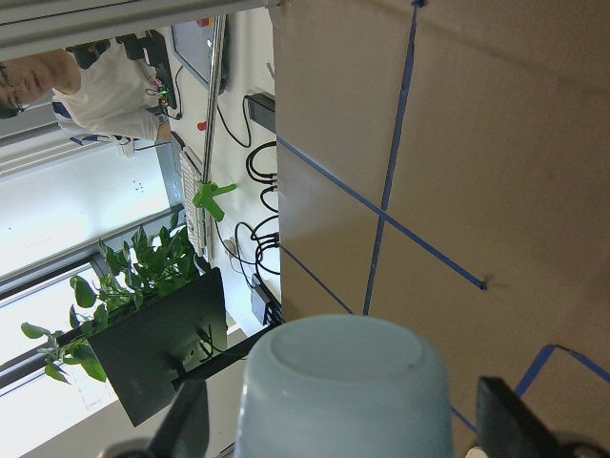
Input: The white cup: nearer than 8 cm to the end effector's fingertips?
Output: yes
